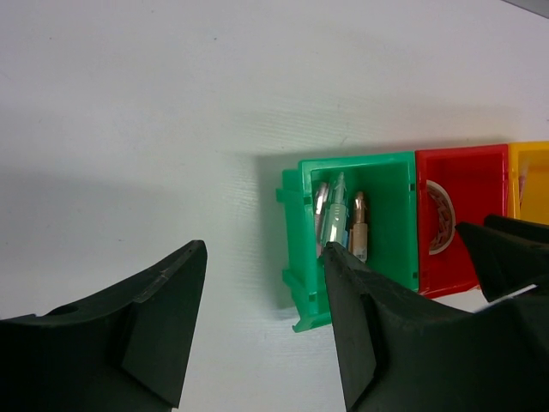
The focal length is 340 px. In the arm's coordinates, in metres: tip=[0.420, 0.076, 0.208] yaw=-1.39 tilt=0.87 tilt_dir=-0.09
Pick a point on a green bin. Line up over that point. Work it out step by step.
Green bin: at (390, 180)
Spot straight below the gripper: (212, 216)
Offset right in the picture ≈ 0.170 m
Offset up in the picture ≈ 0.035 m
Picture right, in the arm's axes = (cos(yaw), sin(yaw)) = (cos(-1.39), sin(-1.39)) = (0.180, -0.984)
Picture up, in the arm's axes = (-sin(yaw), cos(yaw)) = (0.984, 0.180)
Move = offset right × picture right + offset up × picture up = 0.170 × (0.180, -0.984) + 0.035 × (0.984, 0.180) = (0.065, -0.161) m
New position = tip + move = (0.420, 0.076) + (0.065, -0.161) = (0.485, -0.085) m
Distance to move = √(0.065² + (-0.161)²) = 0.174 m
Lined up before the move (within 0.02 m)? 0.174 ≥ 0.02, so no
